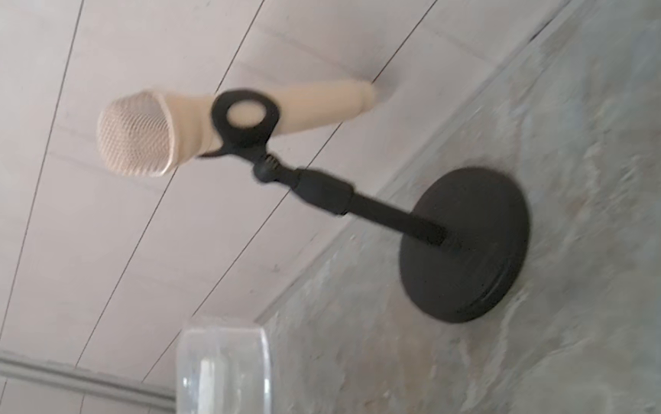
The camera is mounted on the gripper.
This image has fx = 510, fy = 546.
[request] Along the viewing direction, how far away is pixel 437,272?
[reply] 43.5 cm
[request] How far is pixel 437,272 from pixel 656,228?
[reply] 14.9 cm
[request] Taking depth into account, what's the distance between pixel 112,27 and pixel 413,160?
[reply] 29.9 cm
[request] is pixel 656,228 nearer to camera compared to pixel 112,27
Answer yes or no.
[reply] yes
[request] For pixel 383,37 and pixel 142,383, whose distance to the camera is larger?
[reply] pixel 142,383
